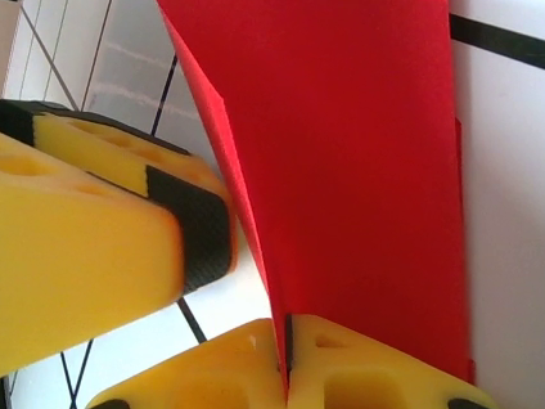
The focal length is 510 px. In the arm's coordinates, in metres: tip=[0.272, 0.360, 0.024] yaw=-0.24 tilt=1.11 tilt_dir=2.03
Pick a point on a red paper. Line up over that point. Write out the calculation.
Red paper: at (311, 43)
Where the gripper would land: (340, 342)
Error right in the image ≈ 0.004 m
Error up in the image ≈ 0.062 m
Image right, in the arm's axes = (cos(yaw), sin(yaw)) = (cos(-0.24), sin(-0.24)) = (0.971, -0.238)
Image up, in the arm's axes = (-sin(yaw), cos(yaw)) = (0.238, 0.971)
Move = error right × image right + error up × image up = 0.004 × (0.971, -0.238) + 0.062 × (0.238, 0.971) = (0.019, 0.059) m
New position = tip + move = (0.272, 0.360) + (0.019, 0.059) = (0.291, 0.419) m
Distance to move = √(0.019² + 0.059²) = 0.062 m
Lined up before moving (within 0.02 m)? 0.062 ≥ 0.02, so no
